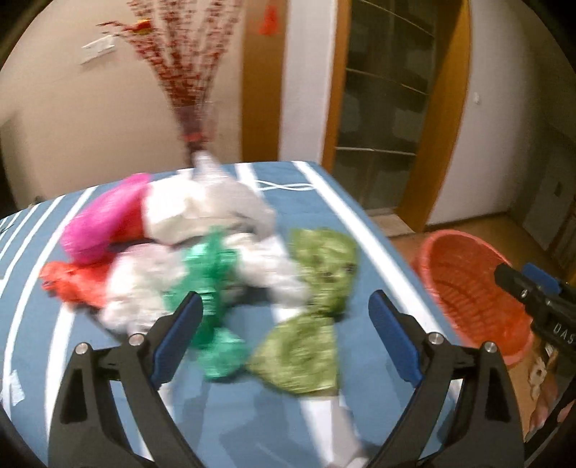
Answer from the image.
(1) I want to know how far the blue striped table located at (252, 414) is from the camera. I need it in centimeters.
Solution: about 12 centimeters
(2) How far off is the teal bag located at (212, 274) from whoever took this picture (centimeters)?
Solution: about 17 centimeters
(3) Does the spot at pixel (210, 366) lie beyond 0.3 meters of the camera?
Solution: no
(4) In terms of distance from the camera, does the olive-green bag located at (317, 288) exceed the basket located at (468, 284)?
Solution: no
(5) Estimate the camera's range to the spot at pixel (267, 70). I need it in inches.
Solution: about 25 inches
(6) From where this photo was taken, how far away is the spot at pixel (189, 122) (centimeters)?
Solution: about 45 centimeters
